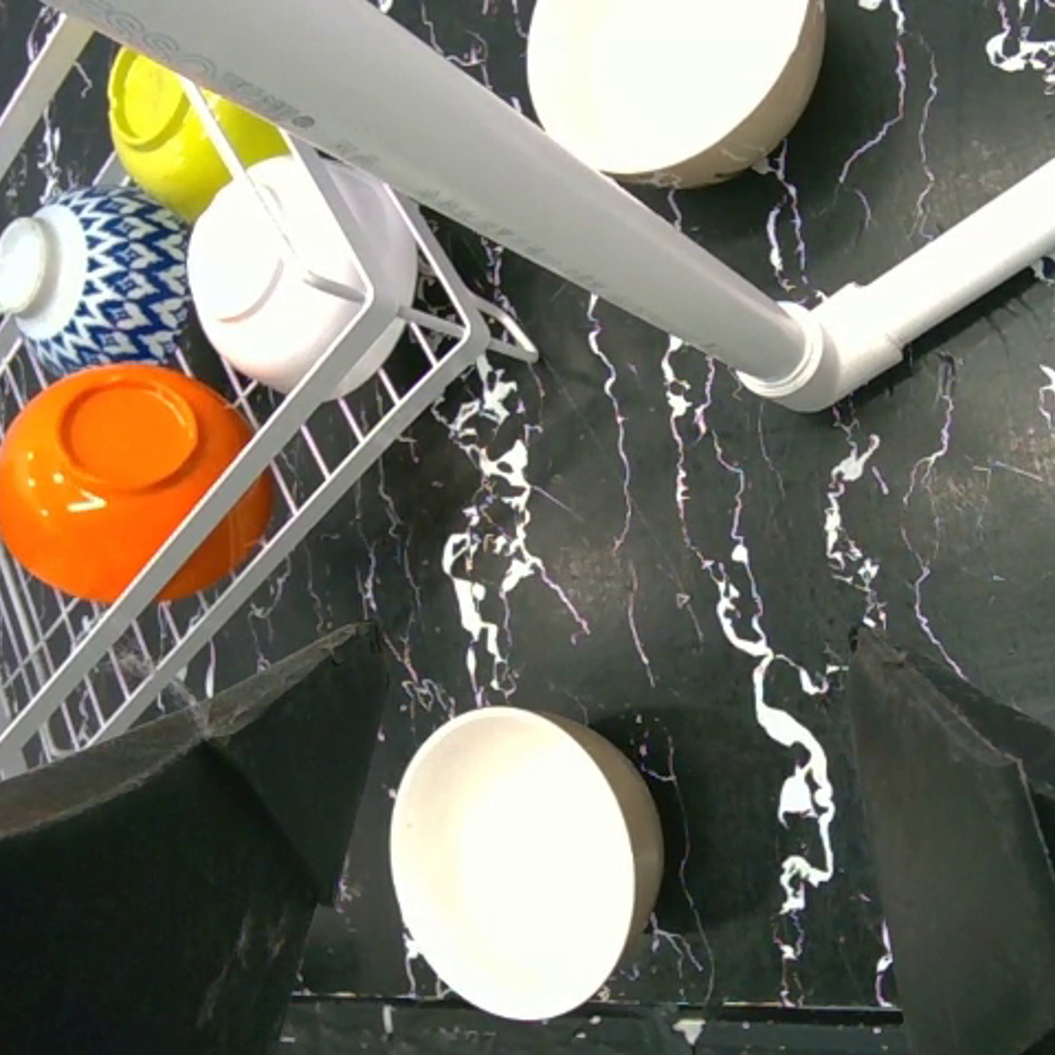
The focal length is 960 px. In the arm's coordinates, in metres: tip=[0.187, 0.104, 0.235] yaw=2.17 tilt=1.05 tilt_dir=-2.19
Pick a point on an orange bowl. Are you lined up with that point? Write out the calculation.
Orange bowl: pixel (124, 440)
Going straight down, the gripper lands at: (948, 625)
Offset right in the picture ≈ -0.311 m
Offset up in the picture ≈ 0.078 m
Picture right, in the arm's axes = (cos(yaw), sin(yaw)) = (cos(2.17), sin(2.17)) = (-0.564, 0.826)
Picture up, in the arm's axes = (-sin(yaw), cos(yaw)) = (-0.826, -0.564)
Move = offset right × picture right + offset up × picture up = -0.311 × (-0.564, 0.826) + 0.078 × (-0.826, -0.564) = (0.111, -0.301) m
Goal = tip + move = (0.187, 0.104) + (0.111, -0.301) = (0.298, -0.197) m
Length of the move = √(0.111² + (-0.301)²) = 0.321 m
Lined up (within 0.02 m)? 0.321 ≥ 0.02, so no
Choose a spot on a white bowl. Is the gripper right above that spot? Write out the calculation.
White bowl: pixel (524, 812)
Going straight down, the gripper lands at: (948, 625)
Offset right in the picture ≈ -0.173 m
Offset up in the picture ≈ -0.080 m
Picture right, in the arm's axes = (cos(yaw), sin(yaw)) = (cos(2.17), sin(2.17)) = (-0.564, 0.826)
Picture up, in the arm's axes = (-sin(yaw), cos(yaw)) = (-0.826, -0.564)
Move = offset right × picture right + offset up × picture up = -0.173 × (-0.564, 0.826) + (-0.080) × (-0.826, -0.564) = (0.164, -0.098) m
Goal = tip + move = (0.187, 0.104) + (0.164, -0.098) = (0.351, 0.006) m
Length of the move = √(0.164² + (-0.098)²) = 0.191 m
Lined up (within 0.02 m)? 0.191 ≥ 0.02, so no
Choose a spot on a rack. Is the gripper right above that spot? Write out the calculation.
Rack: pixel (71, 664)
Going straight down, the gripper lands at: (948, 625)
Offset right in the picture ≈ -0.357 m
Offset up in the picture ≈ -0.018 m
Picture right, in the arm's axes = (cos(yaw), sin(yaw)) = (cos(2.17), sin(2.17)) = (-0.564, 0.826)
Picture up, in the arm's axes = (-sin(yaw), cos(yaw)) = (-0.826, -0.564)
Move = offset right × picture right + offset up × picture up = -0.357 × (-0.564, 0.826) + (-0.018) × (-0.826, -0.564) = (0.216, -0.285) m
Goal = tip + move = (0.187, 0.104) + (0.216, -0.285) = (0.403, -0.181) m
Length of the move = √(0.216² + (-0.285)²) = 0.358 m
Lined up (within 0.02 m)? 0.358 ≥ 0.02, so no
